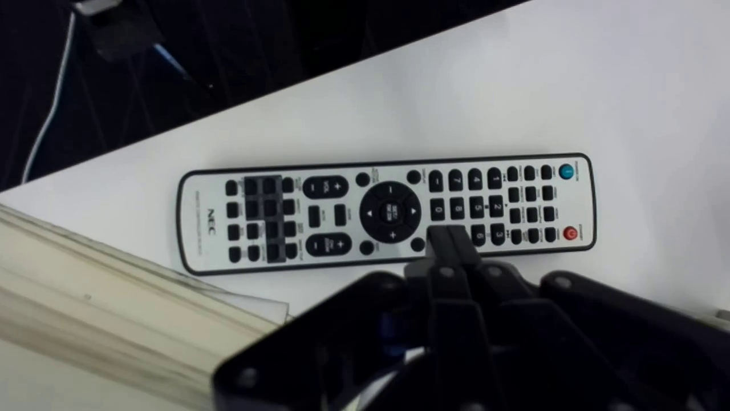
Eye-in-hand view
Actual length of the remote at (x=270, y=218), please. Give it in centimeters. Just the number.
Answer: 20.9
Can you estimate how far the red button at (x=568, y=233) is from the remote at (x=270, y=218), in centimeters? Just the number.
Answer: 15.0
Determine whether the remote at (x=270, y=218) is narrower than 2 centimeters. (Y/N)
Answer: N
